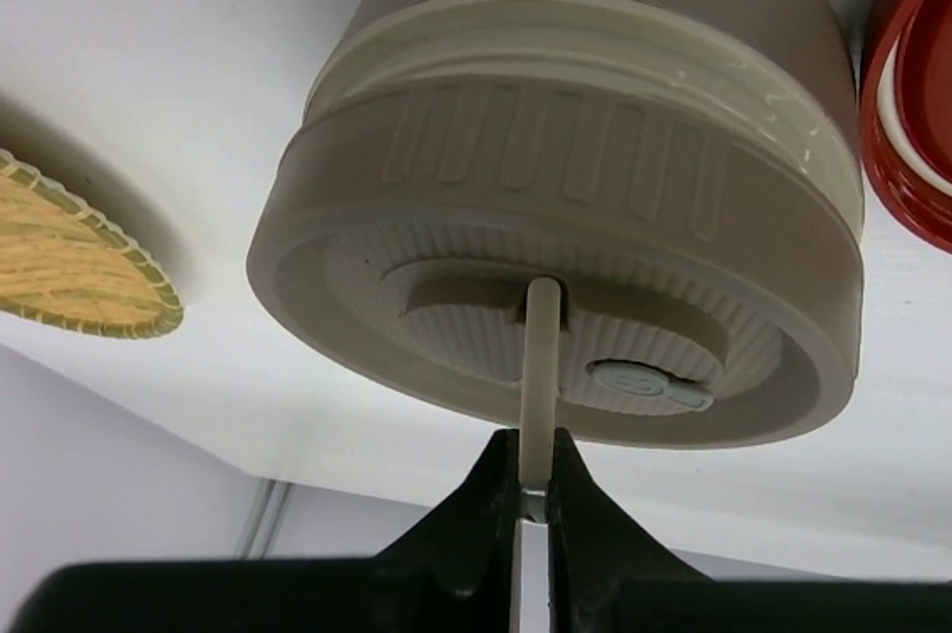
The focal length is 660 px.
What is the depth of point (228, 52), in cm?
16.9
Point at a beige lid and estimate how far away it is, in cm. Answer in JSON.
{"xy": [553, 156], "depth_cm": 8.2}
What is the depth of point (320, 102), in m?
0.110
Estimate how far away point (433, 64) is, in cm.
9.3
